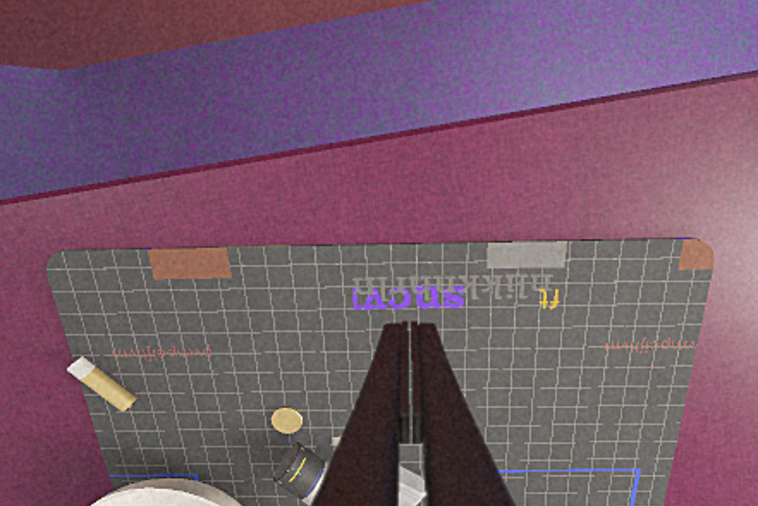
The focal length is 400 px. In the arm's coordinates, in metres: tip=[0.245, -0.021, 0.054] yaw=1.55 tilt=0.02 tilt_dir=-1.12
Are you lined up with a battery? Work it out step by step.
Battery: at (299, 472)
Spot straight below the gripper: (412, 216)
Error right in the picture ≈ -0.076 m
Error up in the picture ≈ -0.165 m
Picture right, in the arm's axes = (cos(yaw), sin(yaw)) = (cos(1.55), sin(1.55)) = (0.021, 1.000)
Picture up, in the arm's axes = (-sin(yaw), cos(yaw)) = (-1.000, 0.021)
Move = error right * picture right + error up * picture up = -0.076 * (0.021, 1.000) + (-0.165) * (-1.000, 0.021) = (0.163, -0.079) m
Target = tip + move = (0.245, -0.021) + (0.163, -0.079) = (0.408, -0.100) m
Length of the move = sqrt(0.163^2 + (-0.079)^2) = 0.181 m
Lined up (within 0.02 m)? 0.181 >= 0.02, so no
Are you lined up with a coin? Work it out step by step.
Coin: at (286, 419)
Spot straight below the gripper: (412, 216)
Error right in the picture ≈ -0.088 m
Error up in the picture ≈ -0.141 m
Picture right, in the arm's axes = (cos(yaw), sin(yaw)) = (cos(1.55), sin(1.55)) = (0.021, 1.000)
Picture up, in the arm's axes = (-sin(yaw), cos(yaw)) = (-1.000, 0.021)
Move = error right * picture right + error up * picture up = -0.088 * (0.021, 1.000) + (-0.141) * (-1.000, 0.021) = (0.139, -0.091) m
Target = tip + move = (0.245, -0.021) + (0.139, -0.091) = (0.384, -0.112) m
Length of the move = sqrt(0.139^2 + (-0.091)^2) = 0.166 m
Lined up (within 0.02 m)? 0.166 >= 0.02, so no
